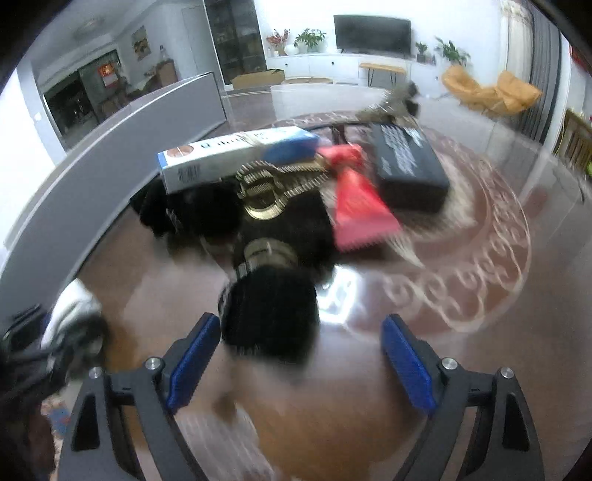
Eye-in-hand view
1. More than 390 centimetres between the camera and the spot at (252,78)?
No.
